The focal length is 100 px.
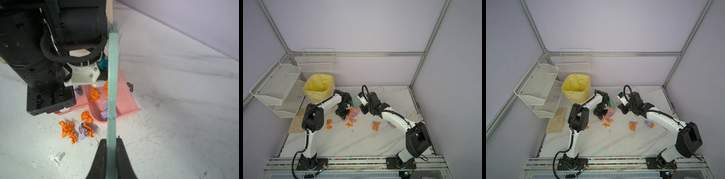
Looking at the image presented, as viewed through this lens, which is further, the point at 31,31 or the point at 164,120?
the point at 164,120

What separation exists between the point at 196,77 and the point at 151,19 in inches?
10.32

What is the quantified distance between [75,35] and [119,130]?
22.9 centimetres

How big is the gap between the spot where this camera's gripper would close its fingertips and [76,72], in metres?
0.126

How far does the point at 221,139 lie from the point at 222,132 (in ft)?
0.047

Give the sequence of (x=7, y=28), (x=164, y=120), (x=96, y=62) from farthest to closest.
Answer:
(x=164, y=120) → (x=96, y=62) → (x=7, y=28)

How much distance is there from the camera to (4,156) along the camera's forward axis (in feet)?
0.779

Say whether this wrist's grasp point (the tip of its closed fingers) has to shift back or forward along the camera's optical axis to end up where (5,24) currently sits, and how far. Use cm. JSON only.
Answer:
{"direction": "back", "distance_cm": 2.3}

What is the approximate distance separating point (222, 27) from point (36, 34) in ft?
1.530

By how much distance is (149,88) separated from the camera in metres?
0.305

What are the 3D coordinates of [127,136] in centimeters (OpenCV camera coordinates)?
(1.8, 10.9, 25.9)

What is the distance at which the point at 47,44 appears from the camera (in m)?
0.092

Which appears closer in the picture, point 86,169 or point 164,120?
point 86,169

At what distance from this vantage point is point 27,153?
0.241 meters

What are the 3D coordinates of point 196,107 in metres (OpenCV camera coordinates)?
(0.199, 0.044, 0.285)

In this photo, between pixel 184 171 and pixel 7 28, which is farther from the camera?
pixel 184 171

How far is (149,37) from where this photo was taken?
0.375 m

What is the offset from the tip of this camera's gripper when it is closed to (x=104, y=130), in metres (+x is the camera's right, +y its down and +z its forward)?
(-0.029, 0.053, 0.168)

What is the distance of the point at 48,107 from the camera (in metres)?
0.142

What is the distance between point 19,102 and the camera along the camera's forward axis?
28.9 cm

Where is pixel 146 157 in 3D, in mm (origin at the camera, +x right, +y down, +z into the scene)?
(61, 146, 243)

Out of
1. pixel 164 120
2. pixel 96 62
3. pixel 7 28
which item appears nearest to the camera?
pixel 7 28

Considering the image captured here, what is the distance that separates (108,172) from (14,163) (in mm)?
324

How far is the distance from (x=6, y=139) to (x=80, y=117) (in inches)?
8.27

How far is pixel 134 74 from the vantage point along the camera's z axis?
32.2 cm

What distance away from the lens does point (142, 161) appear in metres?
0.240

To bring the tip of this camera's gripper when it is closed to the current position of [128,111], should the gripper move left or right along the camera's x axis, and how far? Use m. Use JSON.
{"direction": "right", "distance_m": 0.033}
